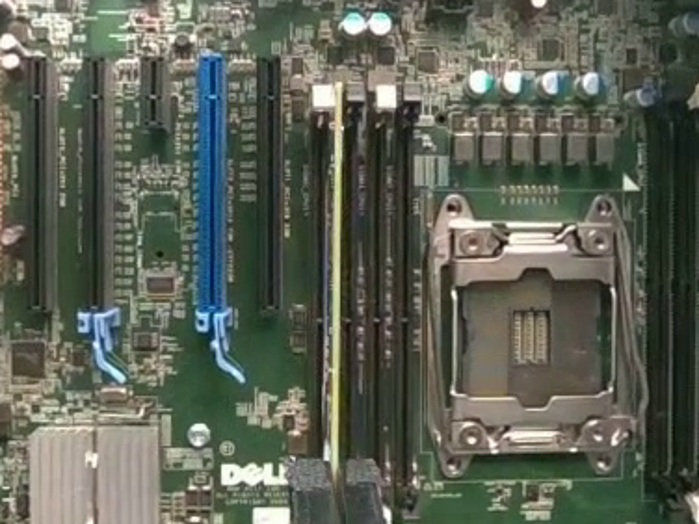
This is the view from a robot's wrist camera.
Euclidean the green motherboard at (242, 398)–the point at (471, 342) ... 86 mm.
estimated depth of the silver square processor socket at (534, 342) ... 276 mm.
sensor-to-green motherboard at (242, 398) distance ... 268 mm.
